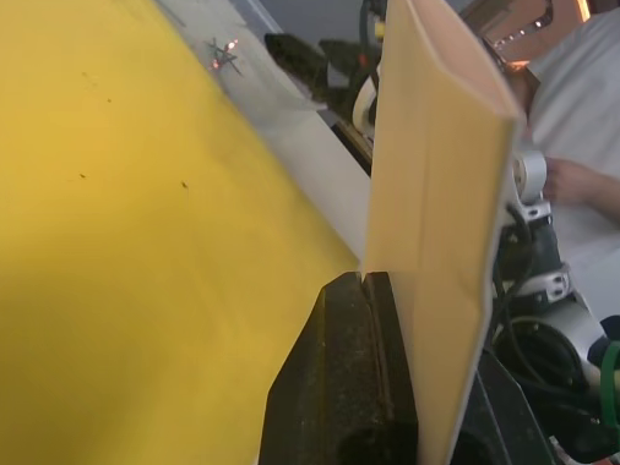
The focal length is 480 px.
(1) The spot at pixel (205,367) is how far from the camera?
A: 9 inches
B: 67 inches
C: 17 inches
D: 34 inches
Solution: A
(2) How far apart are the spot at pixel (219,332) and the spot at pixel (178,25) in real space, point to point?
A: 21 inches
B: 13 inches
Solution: B
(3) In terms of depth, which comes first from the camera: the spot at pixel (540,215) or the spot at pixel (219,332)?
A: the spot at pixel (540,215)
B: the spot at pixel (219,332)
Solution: B
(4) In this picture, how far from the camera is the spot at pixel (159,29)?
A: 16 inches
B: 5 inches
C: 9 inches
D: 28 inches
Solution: A
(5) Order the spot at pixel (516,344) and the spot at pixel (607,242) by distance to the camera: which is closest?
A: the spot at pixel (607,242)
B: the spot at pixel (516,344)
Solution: B
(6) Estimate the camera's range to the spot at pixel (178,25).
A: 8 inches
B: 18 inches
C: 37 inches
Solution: B
